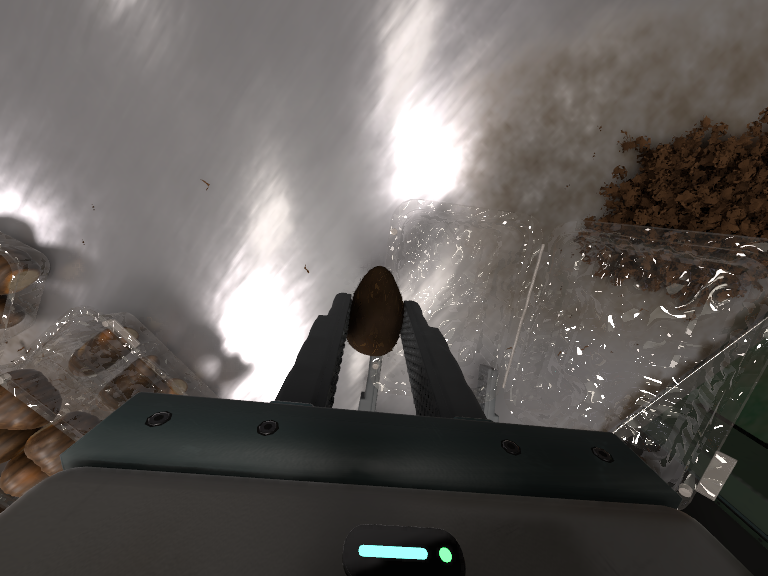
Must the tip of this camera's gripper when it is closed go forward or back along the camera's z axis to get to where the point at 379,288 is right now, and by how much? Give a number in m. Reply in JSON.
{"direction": "back", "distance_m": 0.023}

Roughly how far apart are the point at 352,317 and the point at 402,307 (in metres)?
0.035

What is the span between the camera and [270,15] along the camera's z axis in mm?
227

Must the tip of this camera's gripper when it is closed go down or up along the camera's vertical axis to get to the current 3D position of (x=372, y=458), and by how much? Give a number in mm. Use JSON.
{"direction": "down", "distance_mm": 19}

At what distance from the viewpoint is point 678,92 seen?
238 mm

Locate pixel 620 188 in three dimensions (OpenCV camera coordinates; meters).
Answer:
(0.212, -0.089, 0.253)

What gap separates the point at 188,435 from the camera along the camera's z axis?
0.199 ft

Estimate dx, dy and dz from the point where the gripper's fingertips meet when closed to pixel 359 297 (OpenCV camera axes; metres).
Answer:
(-0.010, -0.011, -0.020)

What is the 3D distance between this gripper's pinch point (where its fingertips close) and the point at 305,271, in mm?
110

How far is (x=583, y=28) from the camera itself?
227mm

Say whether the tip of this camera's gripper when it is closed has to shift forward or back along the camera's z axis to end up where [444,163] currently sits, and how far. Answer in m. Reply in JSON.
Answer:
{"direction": "forward", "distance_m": 0.047}

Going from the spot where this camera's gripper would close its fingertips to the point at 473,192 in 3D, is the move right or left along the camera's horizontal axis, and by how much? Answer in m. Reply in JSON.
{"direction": "right", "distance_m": 0.088}

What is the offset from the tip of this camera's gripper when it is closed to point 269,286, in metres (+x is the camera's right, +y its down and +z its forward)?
(-0.110, -0.019, 0.080)

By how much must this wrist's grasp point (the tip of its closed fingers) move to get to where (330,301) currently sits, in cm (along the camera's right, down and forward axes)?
(-4.9, -0.4, 8.3)

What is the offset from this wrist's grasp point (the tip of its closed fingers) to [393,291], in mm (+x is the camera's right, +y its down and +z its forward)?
(12, -15, -19)

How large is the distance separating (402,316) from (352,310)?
34 mm

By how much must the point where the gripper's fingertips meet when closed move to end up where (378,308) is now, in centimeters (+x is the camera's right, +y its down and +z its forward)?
(0.2, -0.4, -2.5)

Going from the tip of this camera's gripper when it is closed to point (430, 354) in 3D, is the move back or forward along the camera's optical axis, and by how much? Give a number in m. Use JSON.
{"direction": "back", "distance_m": 0.077}

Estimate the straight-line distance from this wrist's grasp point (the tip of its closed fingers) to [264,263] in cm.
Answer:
14.1

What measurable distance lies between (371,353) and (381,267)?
0.192 feet
